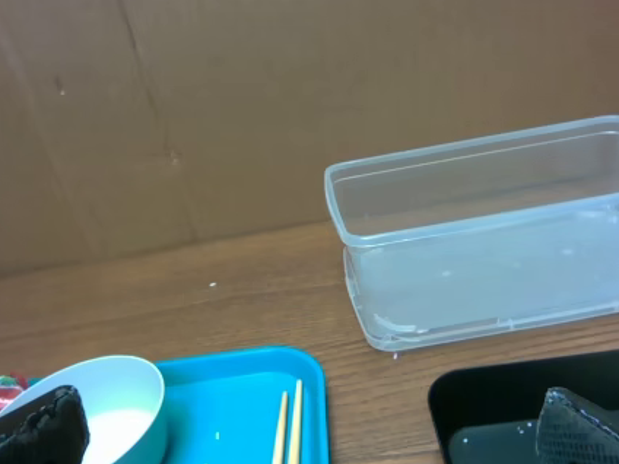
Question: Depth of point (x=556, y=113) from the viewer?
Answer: approximately 0.590 m

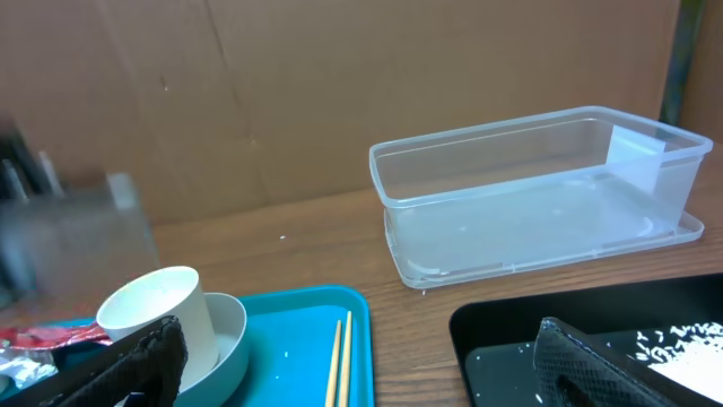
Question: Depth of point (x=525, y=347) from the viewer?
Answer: approximately 0.291 m

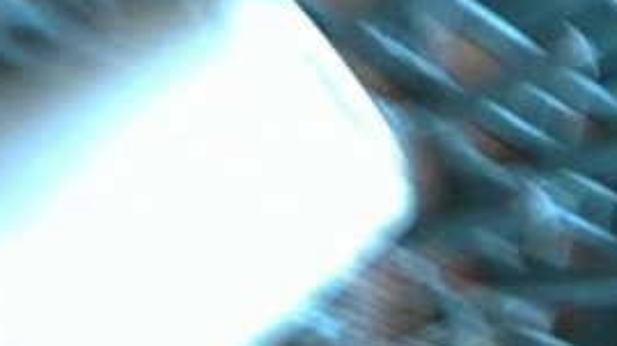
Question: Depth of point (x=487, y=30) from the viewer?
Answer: approximately 0.298 m

